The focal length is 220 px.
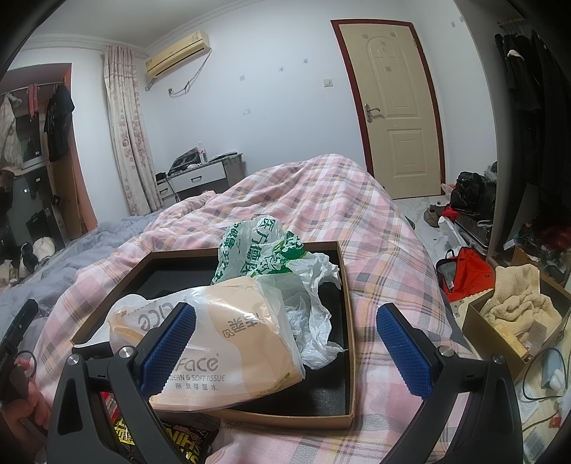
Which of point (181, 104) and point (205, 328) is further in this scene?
point (181, 104)

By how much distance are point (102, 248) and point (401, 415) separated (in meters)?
0.805

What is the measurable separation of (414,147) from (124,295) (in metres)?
2.473

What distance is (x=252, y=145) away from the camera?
6.883 ft

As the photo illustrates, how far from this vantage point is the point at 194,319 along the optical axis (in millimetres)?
110

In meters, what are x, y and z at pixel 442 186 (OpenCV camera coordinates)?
(1.230, -0.446, 1.350)

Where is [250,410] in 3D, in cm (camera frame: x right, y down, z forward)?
(-2.7, 13.2, 13.8)

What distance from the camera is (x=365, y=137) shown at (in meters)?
1.889

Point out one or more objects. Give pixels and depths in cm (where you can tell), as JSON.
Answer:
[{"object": "shallow brown cardboard box", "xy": [352, 357], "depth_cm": 14.5}, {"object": "cream knit", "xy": [514, 303]}, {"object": "crumpled white-and-green plastic bag", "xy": [271, 250]}, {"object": "red bag", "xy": [468, 271], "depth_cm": 79.0}, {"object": "pink plaid quilt", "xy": [321, 199], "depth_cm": 52.7}]

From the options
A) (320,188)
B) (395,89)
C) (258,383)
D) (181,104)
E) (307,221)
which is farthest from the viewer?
(181,104)

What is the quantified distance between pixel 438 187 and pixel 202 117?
8.866 feet

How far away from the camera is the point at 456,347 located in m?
0.145

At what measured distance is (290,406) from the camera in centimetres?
14.0

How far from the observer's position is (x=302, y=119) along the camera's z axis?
1.916 m

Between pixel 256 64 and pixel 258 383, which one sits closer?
pixel 258 383

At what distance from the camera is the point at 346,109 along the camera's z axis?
179.4 cm

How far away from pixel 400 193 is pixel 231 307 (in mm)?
2407

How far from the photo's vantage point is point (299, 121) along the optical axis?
6.327ft
